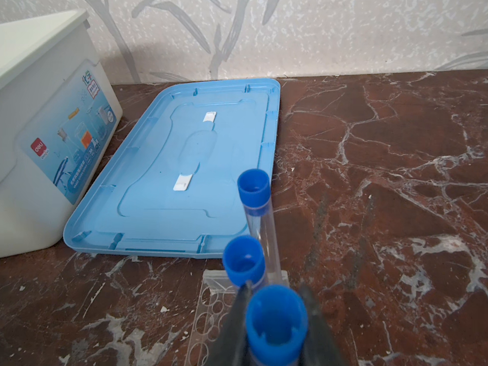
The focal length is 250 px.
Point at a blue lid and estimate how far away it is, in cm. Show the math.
Location: (278, 351)
Opposite edges: (246, 326), (307, 326)
Apparent span = 307 - 246 = 61 px
Actual span ~ 1.6 cm
Distance from the camera = focal length * actual span / apparent span = 250 * 1.6 / 61 = 6.6 cm
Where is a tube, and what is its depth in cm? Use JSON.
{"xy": [254, 180], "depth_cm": 12.5}
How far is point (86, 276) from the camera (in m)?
0.276
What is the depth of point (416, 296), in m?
0.224
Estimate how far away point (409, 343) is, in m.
0.202
